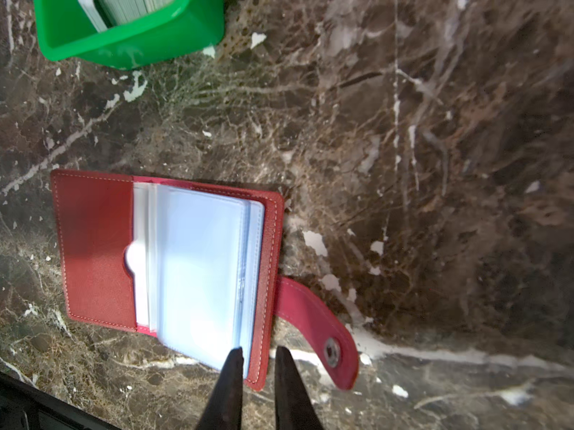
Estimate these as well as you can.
Does a move to the right take the gripper away from the red cover near (93, 197)?
yep
Which direction, right or left, takes the gripper farther from the green tray near (143, 45)?
right
The red cover near (93, 197) won't move. To reach it, does the green tray near (143, 45) go up or down in the image?
down
Would the fingertips go beyond being level with the green tray near (143, 45) if the gripper moved 0.16 meters the way it points?
yep
